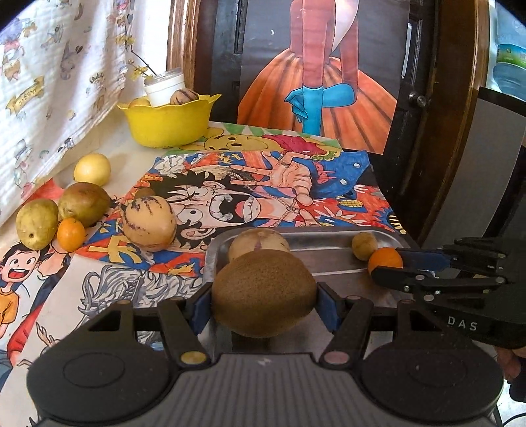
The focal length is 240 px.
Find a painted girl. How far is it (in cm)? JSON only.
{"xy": [307, 91], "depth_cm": 73.8}
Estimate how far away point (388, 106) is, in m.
0.77
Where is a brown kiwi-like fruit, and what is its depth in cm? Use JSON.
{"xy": [263, 292], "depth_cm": 11.8}
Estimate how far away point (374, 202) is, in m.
0.33
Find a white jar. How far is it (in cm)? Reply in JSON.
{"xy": [159, 88], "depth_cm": 37.1}
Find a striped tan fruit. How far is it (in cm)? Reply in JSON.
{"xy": [181, 97], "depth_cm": 36.8}
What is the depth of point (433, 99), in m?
0.68
